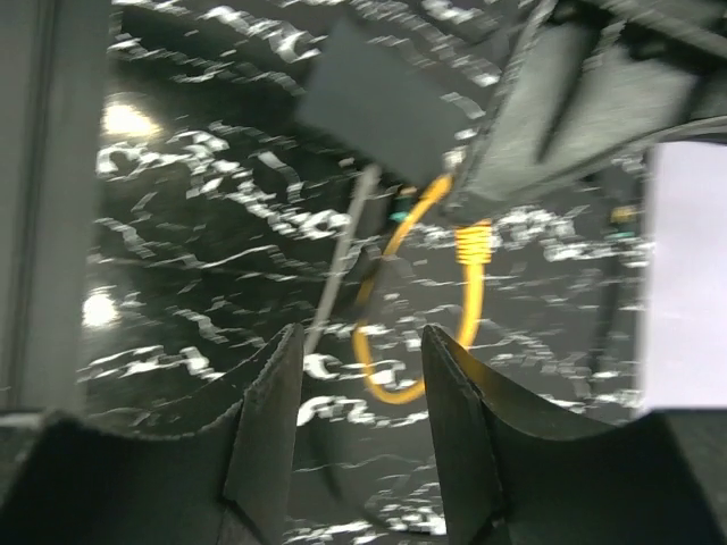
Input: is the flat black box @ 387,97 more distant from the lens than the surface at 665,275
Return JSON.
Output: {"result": false}
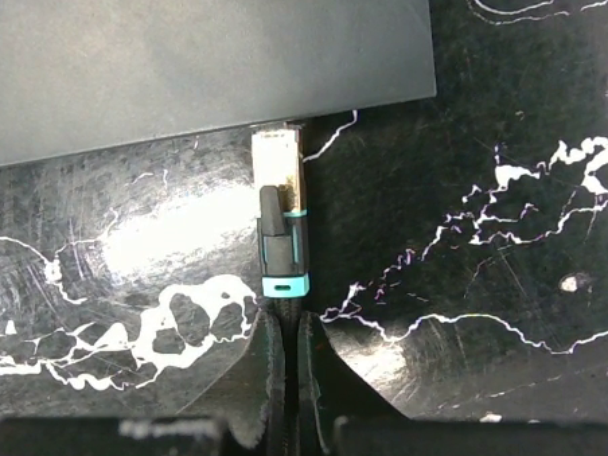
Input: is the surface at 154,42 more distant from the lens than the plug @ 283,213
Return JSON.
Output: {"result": false}
